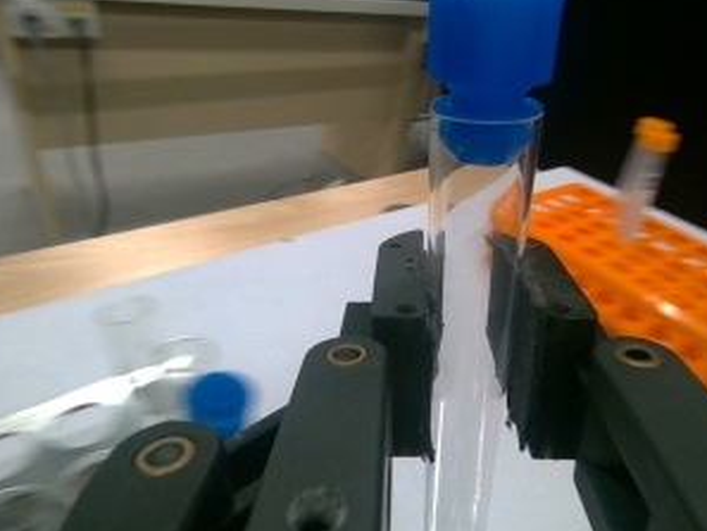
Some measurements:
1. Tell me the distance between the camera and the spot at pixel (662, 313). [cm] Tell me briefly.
30.9cm, roughly.
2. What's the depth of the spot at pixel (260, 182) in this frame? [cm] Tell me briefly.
That's 209.7cm.
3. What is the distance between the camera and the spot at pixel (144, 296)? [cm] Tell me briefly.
Roughly 35.2cm from the viewpoint.
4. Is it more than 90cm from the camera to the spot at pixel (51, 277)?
no
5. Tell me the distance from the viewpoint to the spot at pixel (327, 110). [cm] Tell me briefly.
Estimated at 176.3cm.
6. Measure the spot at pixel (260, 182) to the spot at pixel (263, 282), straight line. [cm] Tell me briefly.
Roughly 178.0cm.
